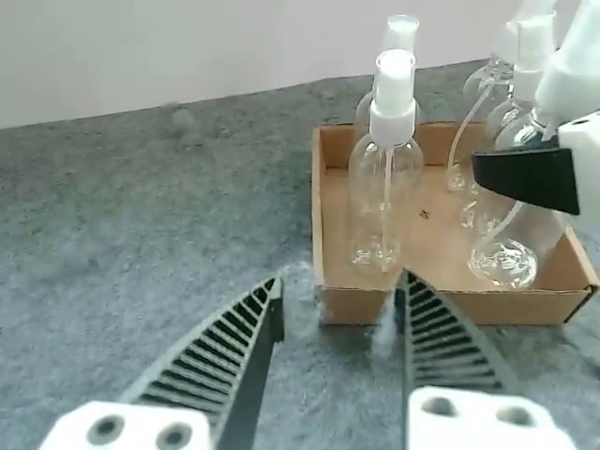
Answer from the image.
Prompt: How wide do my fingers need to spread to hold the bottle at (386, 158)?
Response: Best guess: 3.9 centimeters.

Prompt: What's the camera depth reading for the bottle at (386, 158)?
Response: It's 22.2 centimeters away.

